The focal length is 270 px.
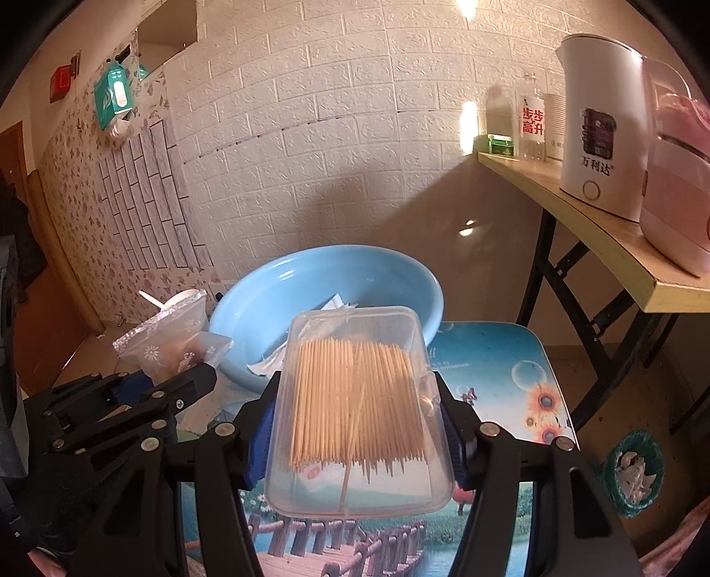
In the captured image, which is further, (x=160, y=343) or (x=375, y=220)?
(x=375, y=220)

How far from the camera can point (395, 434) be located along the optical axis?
8.5 cm

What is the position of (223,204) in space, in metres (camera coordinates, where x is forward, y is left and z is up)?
(0.748, 0.420, 0.318)

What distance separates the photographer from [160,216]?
0.81m

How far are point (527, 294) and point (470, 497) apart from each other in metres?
0.61

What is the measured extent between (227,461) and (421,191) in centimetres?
69.5

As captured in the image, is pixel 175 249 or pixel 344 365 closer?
pixel 344 365

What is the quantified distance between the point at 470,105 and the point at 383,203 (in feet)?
1.15

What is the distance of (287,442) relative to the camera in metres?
0.08

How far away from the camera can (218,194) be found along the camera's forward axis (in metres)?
0.73

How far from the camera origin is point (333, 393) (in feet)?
0.33

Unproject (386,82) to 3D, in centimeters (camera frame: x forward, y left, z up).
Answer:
(47.7, -7.2, 52.1)

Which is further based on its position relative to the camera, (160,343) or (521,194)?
(521,194)

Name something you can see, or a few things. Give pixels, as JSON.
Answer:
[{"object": "white kettle", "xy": [598, 129]}, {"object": "bin", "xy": [634, 475]}, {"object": "side table", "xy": [598, 239]}]

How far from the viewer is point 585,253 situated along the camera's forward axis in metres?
0.42

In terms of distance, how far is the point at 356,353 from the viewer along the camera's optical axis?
114 mm

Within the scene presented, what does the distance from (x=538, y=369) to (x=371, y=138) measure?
0.60 meters

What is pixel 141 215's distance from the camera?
0.82 m
